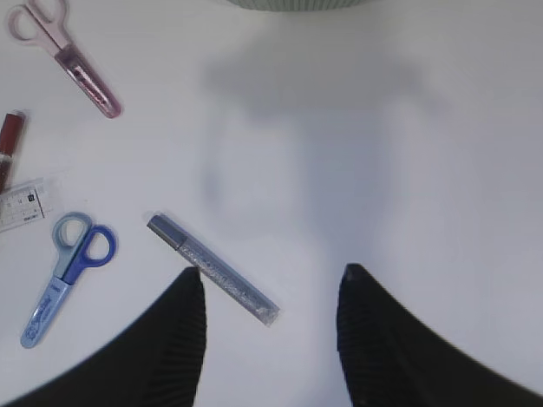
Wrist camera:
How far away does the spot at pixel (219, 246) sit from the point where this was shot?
The range from the camera to the spot at pixel (219, 246) is 358 millimeters.
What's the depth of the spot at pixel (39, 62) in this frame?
The distance between the camera and the spot at pixel (39, 62) comes out to 356 millimeters.
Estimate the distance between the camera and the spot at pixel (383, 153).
The range from the camera to the spot at pixel (383, 153) is 342 millimeters.
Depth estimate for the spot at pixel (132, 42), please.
The distance from the camera to the spot at pixel (132, 42) is 349 millimeters.
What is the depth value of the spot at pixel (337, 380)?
The depth of the spot at pixel (337, 380) is 360 millimeters.
